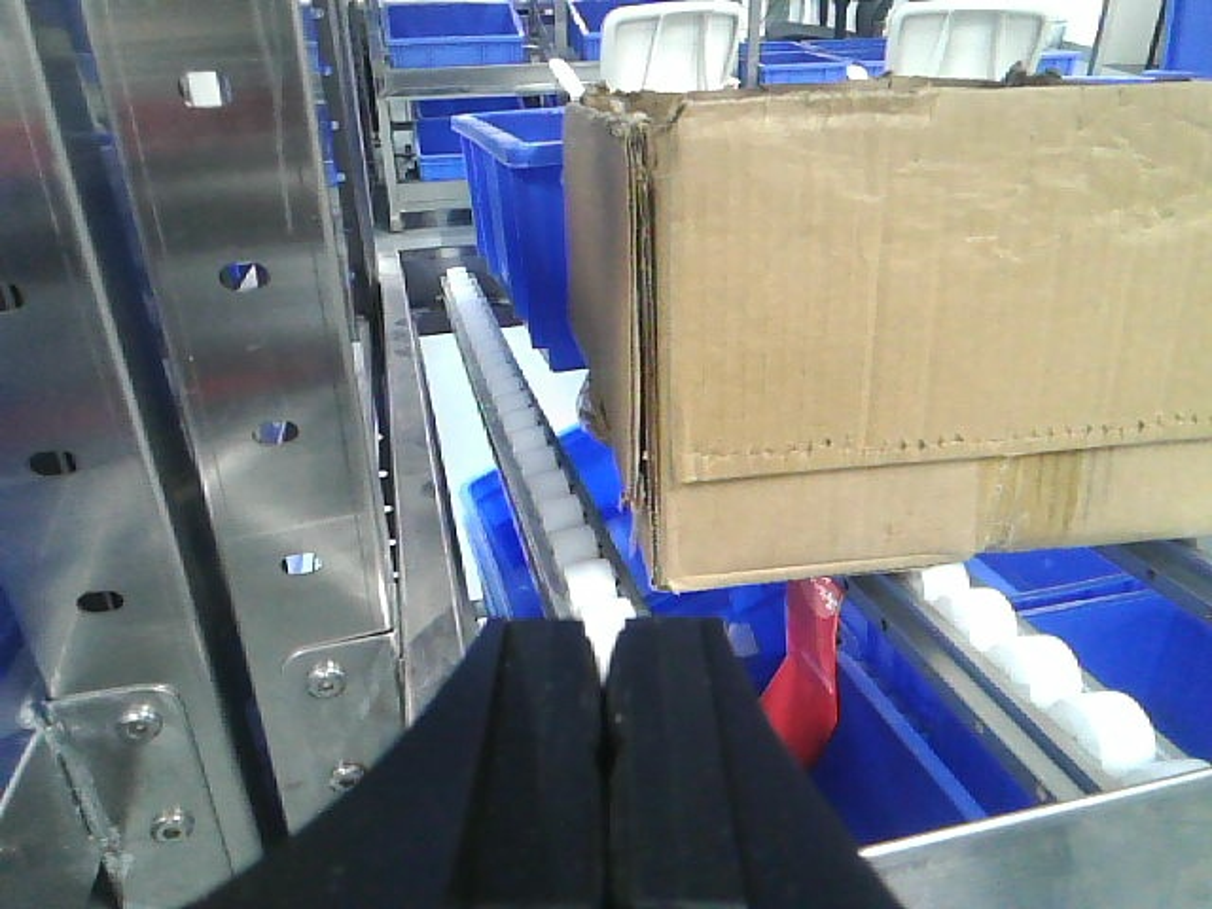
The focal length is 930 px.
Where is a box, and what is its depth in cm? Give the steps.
Position in the image: (911, 324)
Opposite edges: (886, 82), (898, 567)
Apparent size = √((898 − 886)² + (567 − 82)²) = 485 px
Physical size ≈ 19.3 cm
Distance = focal length × physical size / apparent size = 930 × 19.3 / 485 = 37.0 cm
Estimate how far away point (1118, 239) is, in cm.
35.0
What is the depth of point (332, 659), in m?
0.311
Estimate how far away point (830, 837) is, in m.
0.075
